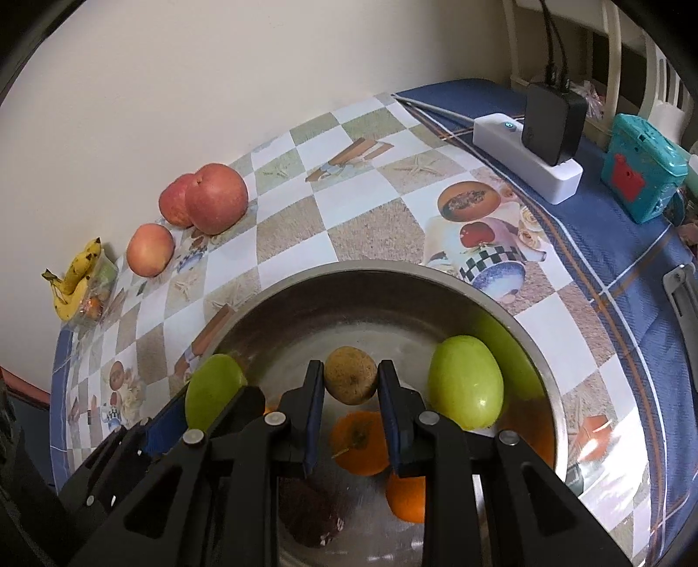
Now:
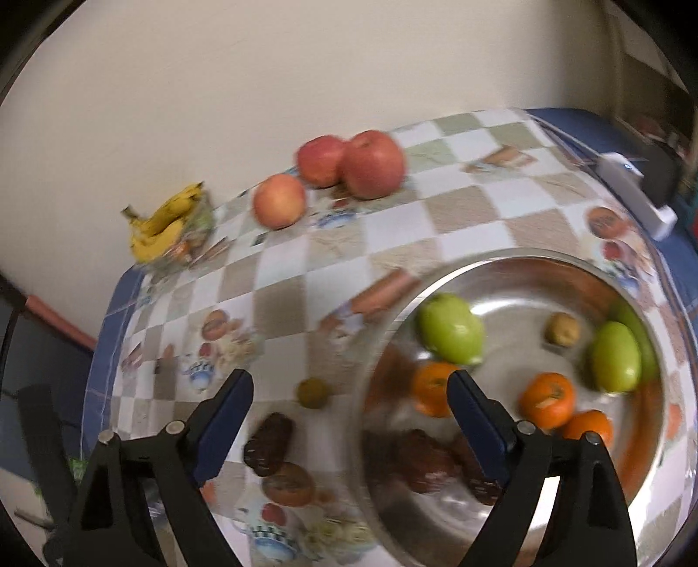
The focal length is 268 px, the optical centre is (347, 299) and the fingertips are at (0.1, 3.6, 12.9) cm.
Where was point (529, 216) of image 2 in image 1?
[361, 218]
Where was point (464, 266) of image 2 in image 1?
[261, 299]
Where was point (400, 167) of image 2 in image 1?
[238, 195]
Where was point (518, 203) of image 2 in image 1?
[352, 205]
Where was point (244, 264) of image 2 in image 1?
[131, 315]
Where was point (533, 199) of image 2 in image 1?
[372, 194]
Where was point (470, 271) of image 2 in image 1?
[262, 304]
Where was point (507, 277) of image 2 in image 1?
[313, 302]
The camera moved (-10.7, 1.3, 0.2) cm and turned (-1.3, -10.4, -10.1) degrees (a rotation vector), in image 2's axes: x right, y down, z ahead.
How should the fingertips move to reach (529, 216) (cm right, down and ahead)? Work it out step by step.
In image 1: (361, 218)
Lens distortion: too large to triangulate
Depth by eye ≈ 19.5 cm
Right of the camera ≈ 16.6 cm
Down from the camera ≈ -7.6 cm
From the fingertips = (right, down, depth) - fingertips = (16.6, -7.6, 19.5) - (0.1, 3.6, 12.9) = (16.5, -11.2, 6.6) cm
If I closed now, would that point be between the fingertips? no
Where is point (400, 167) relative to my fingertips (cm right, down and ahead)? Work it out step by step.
In image 1: (238, 195)
Lens distortion: too large to triangulate
Depth by eye ≈ 25.6 cm
Right of the camera ≈ 5.6 cm
Down from the camera ≈ -14.1 cm
From the fingertips = (right, down, depth) - fingertips = (5.6, -14.1, 25.6) - (0.1, 3.6, 12.9) = (5.5, -17.7, 12.7) cm
If I closed now, would that point be between the fingertips? no
